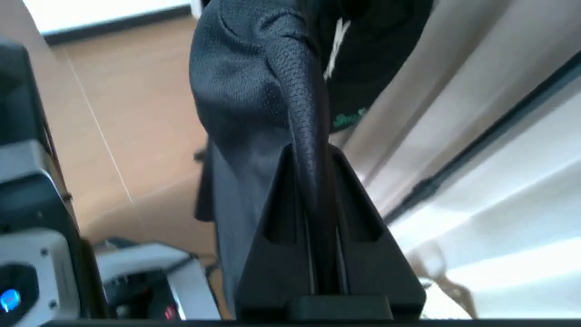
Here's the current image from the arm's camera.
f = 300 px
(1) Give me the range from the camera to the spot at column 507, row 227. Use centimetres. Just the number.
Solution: 77.8
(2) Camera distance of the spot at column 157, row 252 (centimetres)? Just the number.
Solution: 86.6
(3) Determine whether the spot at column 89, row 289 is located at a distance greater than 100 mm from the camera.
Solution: Yes.
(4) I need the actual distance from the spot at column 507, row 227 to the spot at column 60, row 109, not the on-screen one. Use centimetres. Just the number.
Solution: 172.7
